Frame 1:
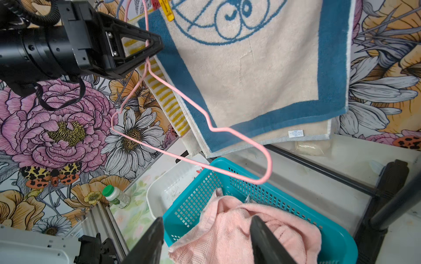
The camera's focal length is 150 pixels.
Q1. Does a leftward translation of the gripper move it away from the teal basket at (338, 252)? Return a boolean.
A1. True

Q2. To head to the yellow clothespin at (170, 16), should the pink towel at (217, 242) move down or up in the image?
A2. Up

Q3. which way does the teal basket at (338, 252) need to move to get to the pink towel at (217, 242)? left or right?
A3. Left

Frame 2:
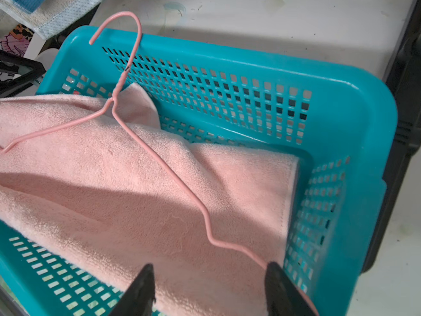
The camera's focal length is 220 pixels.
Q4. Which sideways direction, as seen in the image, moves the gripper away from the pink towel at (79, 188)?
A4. Right

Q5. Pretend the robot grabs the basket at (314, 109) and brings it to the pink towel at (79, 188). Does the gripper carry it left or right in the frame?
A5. Left

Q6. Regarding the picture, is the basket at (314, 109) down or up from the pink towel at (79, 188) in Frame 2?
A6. Up

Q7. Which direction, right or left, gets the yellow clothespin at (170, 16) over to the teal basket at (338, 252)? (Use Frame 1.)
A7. Right

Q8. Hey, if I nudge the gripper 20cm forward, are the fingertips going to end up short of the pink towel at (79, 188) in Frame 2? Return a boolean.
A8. False

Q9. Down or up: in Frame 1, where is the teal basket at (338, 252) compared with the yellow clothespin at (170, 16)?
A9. Down

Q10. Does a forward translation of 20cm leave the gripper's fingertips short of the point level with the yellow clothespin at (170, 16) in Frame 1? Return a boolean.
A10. True

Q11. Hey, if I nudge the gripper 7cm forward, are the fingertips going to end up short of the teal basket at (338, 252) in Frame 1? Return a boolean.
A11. True

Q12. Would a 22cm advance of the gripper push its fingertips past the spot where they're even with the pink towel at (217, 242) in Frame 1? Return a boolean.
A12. True

